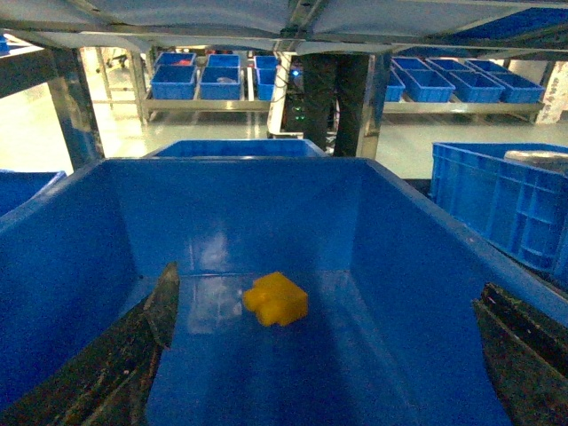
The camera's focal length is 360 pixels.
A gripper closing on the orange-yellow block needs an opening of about 7.0 cm.
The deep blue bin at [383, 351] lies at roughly 38.1 cm from the camera.
